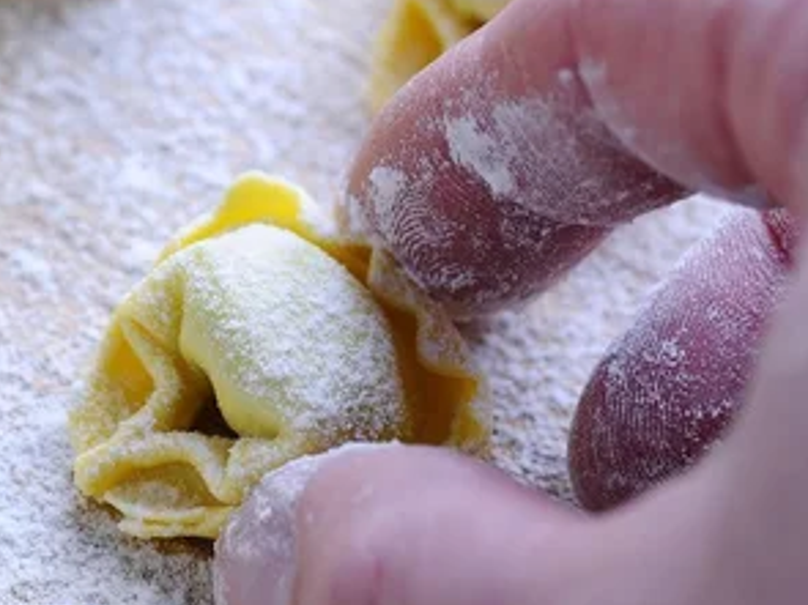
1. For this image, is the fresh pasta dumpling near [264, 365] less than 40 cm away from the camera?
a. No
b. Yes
b
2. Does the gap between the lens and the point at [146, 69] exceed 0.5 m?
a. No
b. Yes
a
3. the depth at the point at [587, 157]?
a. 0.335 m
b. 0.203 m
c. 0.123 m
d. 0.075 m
b
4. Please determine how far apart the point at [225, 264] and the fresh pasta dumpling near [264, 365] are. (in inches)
0.4 in.
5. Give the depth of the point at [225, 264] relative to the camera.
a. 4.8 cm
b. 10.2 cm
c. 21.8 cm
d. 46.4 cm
c
